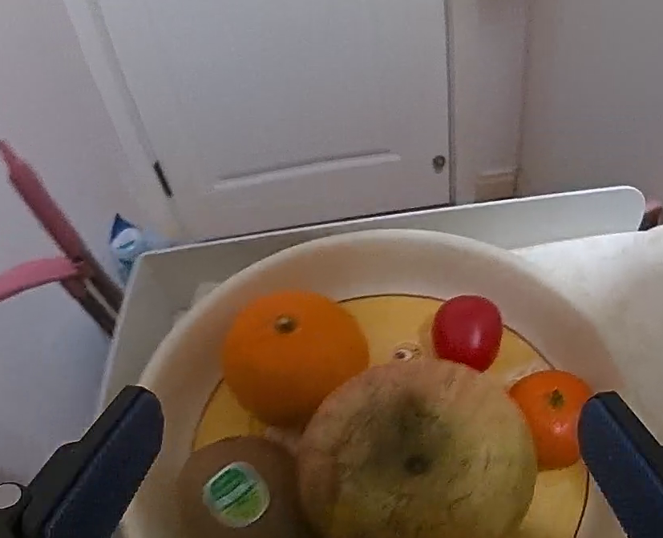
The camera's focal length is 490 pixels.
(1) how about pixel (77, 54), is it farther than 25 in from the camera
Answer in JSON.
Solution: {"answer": true}
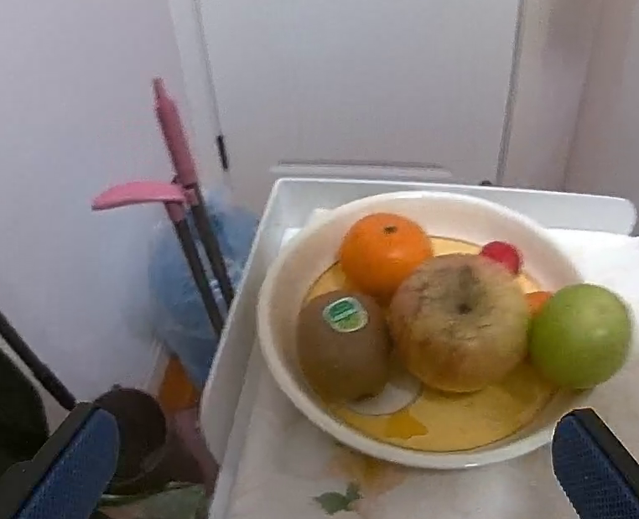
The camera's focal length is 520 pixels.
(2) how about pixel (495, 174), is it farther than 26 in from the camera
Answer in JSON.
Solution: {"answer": true}
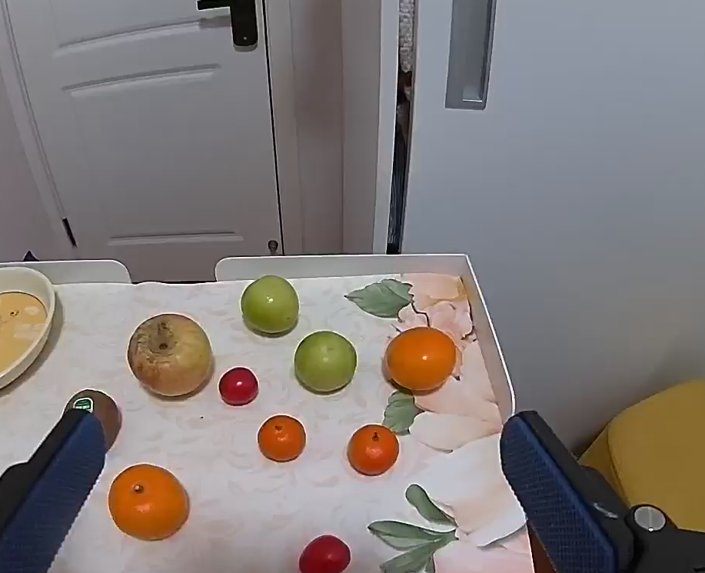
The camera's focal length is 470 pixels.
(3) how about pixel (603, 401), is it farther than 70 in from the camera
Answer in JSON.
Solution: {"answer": false}
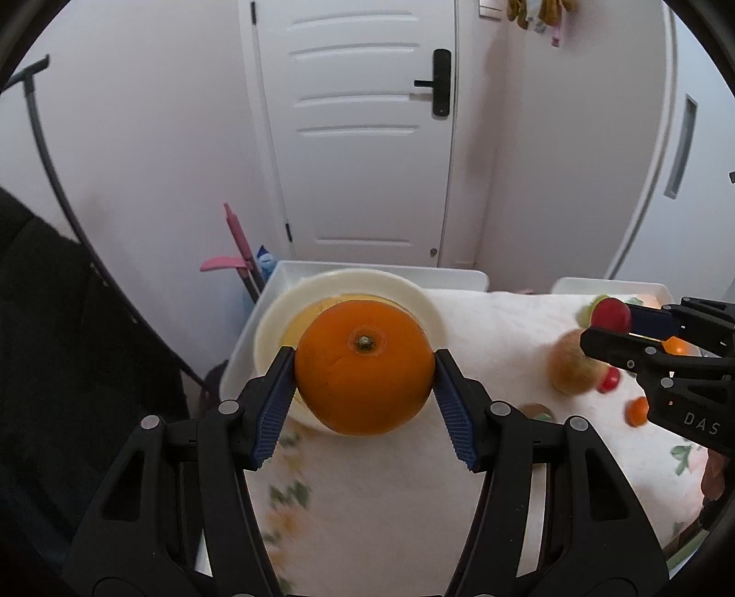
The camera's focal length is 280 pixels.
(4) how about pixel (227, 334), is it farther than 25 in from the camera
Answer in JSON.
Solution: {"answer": true}
